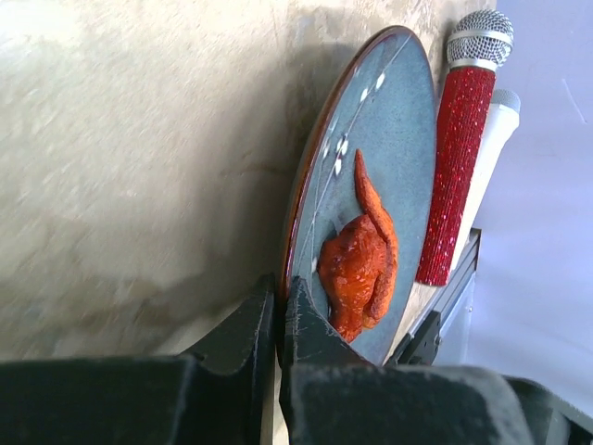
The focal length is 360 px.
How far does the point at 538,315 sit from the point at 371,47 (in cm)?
57.4

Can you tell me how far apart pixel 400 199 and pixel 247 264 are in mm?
121

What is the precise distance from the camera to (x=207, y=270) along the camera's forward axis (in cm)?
14.8

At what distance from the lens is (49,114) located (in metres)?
0.095

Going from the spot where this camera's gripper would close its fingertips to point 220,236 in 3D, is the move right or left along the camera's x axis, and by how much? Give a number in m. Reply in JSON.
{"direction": "left", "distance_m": 0.026}

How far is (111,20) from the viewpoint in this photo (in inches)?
4.02

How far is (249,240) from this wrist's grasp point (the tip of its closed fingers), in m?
0.028

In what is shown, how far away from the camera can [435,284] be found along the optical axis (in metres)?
0.311

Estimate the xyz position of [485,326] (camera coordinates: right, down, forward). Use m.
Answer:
(0.318, 0.176, 0.622)

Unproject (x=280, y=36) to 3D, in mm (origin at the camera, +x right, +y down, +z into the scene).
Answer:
(-10, -81, 155)

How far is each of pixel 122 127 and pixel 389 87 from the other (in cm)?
13.7

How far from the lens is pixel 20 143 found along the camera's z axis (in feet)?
0.298

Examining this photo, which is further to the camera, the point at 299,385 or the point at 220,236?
the point at 220,236

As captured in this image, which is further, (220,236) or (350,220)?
(350,220)

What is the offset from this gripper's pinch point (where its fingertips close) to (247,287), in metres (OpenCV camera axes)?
(-0.017, 0.005, 0.022)

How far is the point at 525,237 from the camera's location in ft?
1.718

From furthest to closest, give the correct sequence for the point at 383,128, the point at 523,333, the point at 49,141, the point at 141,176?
1. the point at 523,333
2. the point at 383,128
3. the point at 141,176
4. the point at 49,141

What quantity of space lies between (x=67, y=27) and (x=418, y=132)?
195mm

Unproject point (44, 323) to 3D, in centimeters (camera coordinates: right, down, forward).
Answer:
(-7.5, 2.8, 10.3)

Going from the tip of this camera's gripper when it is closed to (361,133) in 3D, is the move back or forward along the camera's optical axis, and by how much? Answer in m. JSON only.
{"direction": "forward", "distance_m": 0.035}

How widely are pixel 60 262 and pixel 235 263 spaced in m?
0.070

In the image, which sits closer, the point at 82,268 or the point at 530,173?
the point at 82,268

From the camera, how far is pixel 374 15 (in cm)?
21.1

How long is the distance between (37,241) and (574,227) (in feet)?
1.907

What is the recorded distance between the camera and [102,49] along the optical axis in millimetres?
102

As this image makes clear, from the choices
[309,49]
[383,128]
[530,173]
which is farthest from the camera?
[530,173]

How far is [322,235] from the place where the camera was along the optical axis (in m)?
0.171
